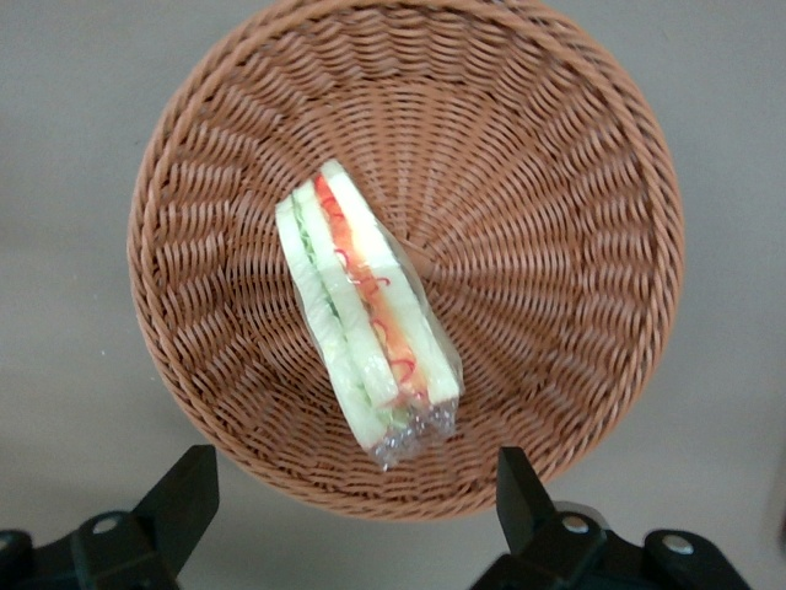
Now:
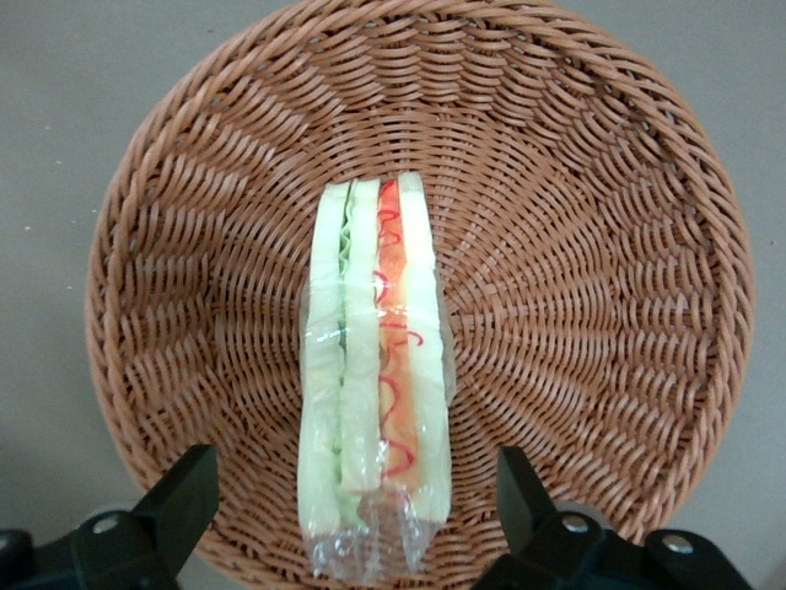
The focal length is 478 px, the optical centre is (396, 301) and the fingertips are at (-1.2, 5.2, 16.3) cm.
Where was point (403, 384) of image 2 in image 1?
[386, 318]
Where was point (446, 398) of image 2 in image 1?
[422, 312]
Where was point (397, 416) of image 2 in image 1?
[390, 341]
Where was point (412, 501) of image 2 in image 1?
[427, 392]
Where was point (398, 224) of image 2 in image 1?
[337, 205]
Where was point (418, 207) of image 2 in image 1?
[346, 185]
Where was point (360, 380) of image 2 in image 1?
[356, 330]
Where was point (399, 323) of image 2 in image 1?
[367, 277]
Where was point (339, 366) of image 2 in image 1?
[338, 329]
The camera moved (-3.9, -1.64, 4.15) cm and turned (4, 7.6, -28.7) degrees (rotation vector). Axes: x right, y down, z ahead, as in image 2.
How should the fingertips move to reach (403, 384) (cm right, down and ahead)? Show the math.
In image 1: (386, 318)
Lens distortion: small
Without the rotation = (386, 318) rotated by (-4, -7.6, 28.7) degrees = (309, 328)
Shift in x = 309 - 403 = -94 px
Pixels from centre = 309 - 396 = -87 px
Depth = (focal length × move right - pixels from centre × move ahead) / shift = (478 × (-3.9) - (-87) × 4.15) / (-94) = (-1864.2 - (-361.05)) / (-94) = -1503.15 / (-94) = 16.0 cm
Right of the camera = (x - centre x) × depth / focal length = (403 - 396) × 16.0 / 478 = 0.2 cm
Down from the camera = (y - centre y) × depth / focal length = (384 - 301) × 16.0 / 478 = 2.8 cm
From the fingertips = (right, down, depth) - fingertips = (0.2, 2.8, 16.0) - (-1.2, 5.2, 16.3) = (1.4, -2.4, -0.3) cm
Would closing now pinch that exact spot? no
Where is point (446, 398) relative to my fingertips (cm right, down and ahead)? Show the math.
In image 1: (422, 312)
Lens distortion: small
Without the rotation = (422, 312) rotated by (-4, -7.6, 28.7) degrees = (344, 340)
Shift in x = 344 - 446 = -102 px
Pixels from centre = 344 - 396 = -52 px
Depth = (focal length × move right - pixels from centre × move ahead) / shift = (478 × (-3.9) - (-52) × 4.15) / (-102) = (-1864.2 - (-215.8)) / (-102) = -1648.4 / (-102) = 16.2 cm
Right of the camera = (x - centre x) × depth / focal length = (446 - 396) × 16.2 / 478 = 1.7 cm
Down from the camera = (y - centre y) × depth / focal length = (398 - 301) × 16.2 / 478 = 3.3 cm
From the fingertips = (right, down, depth) - fingertips = (1.7, 3.3, 16.2) - (-1.2, 5.2, 16.3) = (2.9, -1.9, -0.1) cm
Would closing now pinch that exact spot? no
